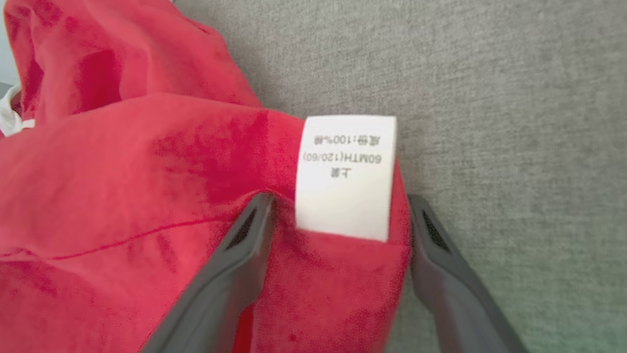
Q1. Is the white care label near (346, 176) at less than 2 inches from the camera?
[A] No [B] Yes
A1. [A]

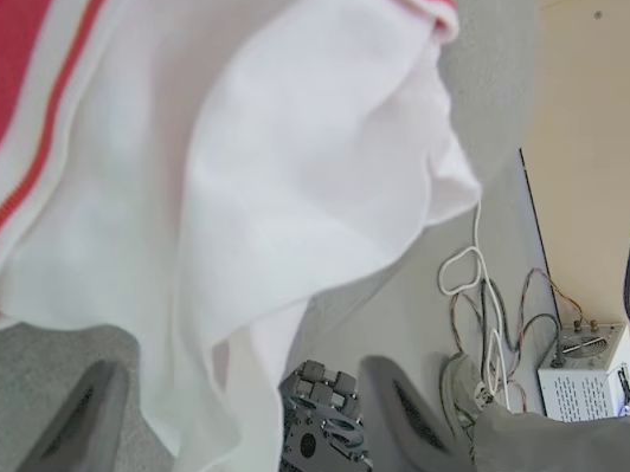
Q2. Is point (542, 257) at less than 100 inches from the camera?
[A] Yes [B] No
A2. [A]

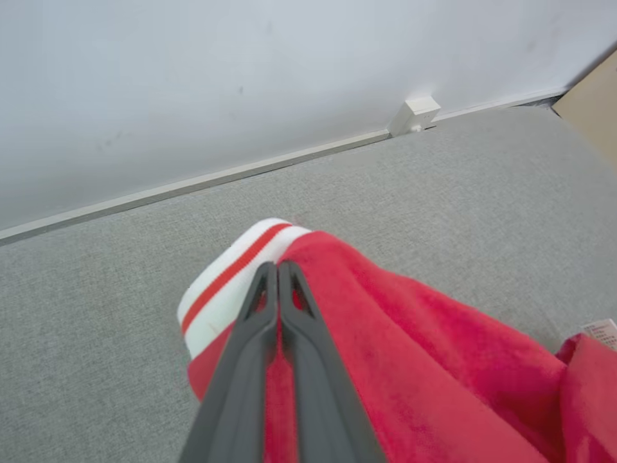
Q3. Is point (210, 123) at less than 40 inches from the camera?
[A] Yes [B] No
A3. [A]

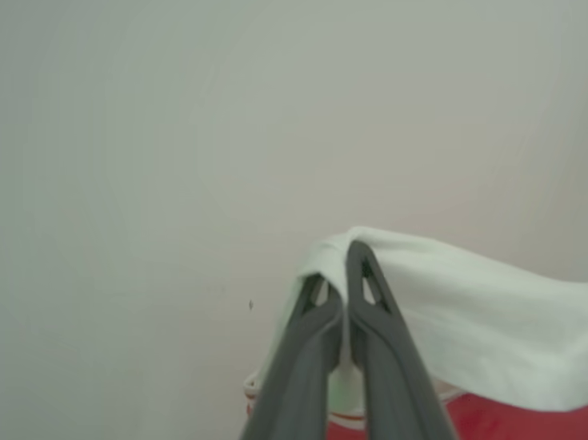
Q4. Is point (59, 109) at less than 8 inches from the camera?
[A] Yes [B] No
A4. [B]

